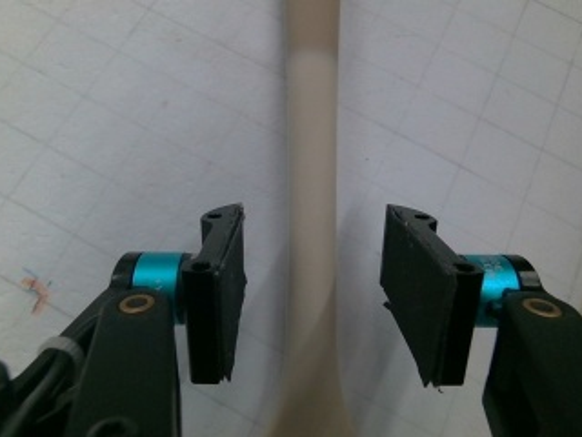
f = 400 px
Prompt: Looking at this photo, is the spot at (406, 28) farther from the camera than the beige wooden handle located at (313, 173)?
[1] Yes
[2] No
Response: 1

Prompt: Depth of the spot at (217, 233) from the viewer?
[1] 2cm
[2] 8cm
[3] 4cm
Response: 2

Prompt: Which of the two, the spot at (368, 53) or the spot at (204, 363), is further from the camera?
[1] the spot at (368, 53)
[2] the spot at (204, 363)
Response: 1

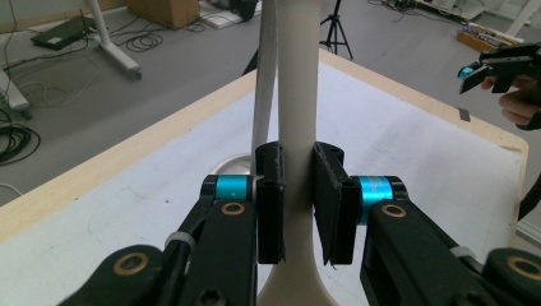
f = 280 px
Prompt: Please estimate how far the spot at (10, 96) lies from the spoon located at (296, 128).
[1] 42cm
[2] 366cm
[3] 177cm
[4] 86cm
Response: 3

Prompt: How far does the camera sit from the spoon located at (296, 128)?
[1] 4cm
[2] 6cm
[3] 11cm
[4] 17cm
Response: 3

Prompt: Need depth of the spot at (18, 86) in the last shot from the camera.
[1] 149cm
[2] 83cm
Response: 1

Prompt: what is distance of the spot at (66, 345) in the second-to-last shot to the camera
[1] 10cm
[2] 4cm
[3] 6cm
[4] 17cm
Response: 3

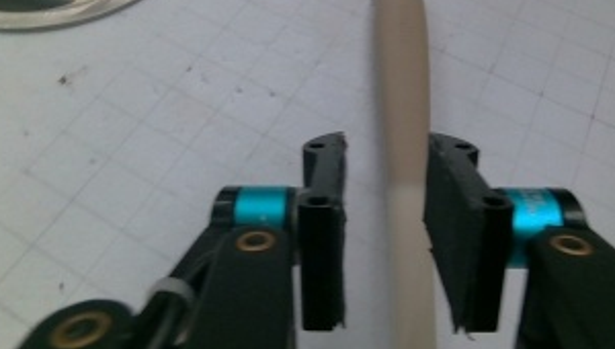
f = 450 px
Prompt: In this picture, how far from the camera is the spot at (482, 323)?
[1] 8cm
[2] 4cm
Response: 1

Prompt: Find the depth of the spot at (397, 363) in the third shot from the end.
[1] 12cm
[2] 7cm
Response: 1

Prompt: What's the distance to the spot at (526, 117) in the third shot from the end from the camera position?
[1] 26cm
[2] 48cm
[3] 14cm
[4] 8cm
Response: 3

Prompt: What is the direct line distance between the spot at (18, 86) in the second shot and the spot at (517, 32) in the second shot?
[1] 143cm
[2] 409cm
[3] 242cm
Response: 2

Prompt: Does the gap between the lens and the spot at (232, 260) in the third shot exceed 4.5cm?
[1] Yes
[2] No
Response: 1

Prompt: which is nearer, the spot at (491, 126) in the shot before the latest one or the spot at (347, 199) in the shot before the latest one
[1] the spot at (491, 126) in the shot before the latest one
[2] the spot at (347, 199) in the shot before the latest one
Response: 2

